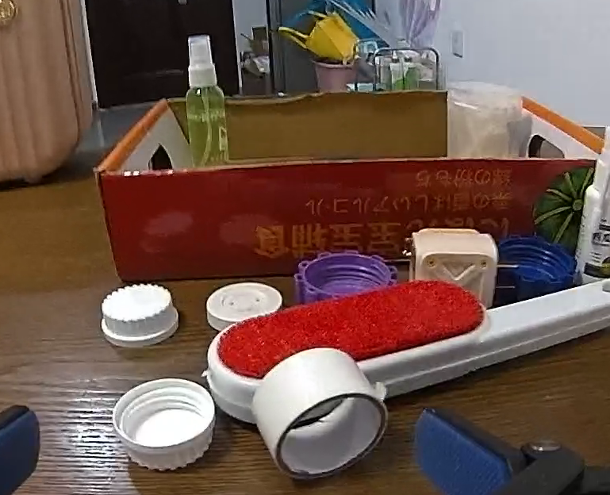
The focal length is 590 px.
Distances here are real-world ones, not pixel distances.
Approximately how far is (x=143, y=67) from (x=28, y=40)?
4402 millimetres

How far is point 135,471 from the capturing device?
0.212 m

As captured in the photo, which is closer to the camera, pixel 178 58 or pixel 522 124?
pixel 522 124

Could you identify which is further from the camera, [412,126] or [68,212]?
[412,126]

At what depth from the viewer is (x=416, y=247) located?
298 millimetres

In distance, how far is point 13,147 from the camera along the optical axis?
515 mm

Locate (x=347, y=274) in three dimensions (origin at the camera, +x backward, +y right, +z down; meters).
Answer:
(-0.314, 0.022, 0.014)

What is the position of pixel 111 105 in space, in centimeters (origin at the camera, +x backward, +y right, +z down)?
(-463.5, -157.9, -119.4)

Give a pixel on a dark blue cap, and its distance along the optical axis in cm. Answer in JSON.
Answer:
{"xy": [538, 266], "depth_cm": 32.2}

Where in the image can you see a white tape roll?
(320, 412)

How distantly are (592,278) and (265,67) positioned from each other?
146.42 inches

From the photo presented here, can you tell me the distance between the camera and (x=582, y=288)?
0.294m

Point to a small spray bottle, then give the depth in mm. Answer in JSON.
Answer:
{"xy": [606, 212], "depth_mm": 303}

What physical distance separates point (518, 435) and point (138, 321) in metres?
0.187

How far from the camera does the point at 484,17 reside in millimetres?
1642

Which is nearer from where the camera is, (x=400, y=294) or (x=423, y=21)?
(x=400, y=294)

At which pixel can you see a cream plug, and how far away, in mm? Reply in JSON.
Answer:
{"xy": [455, 255], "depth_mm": 290}

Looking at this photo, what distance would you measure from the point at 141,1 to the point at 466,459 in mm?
4875

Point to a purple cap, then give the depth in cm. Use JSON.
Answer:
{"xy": [344, 276], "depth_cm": 31.2}

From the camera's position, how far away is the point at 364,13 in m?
2.441

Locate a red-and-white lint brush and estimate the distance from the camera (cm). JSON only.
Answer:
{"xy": [391, 335], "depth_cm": 24.5}

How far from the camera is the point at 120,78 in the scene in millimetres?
4564

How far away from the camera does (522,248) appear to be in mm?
336
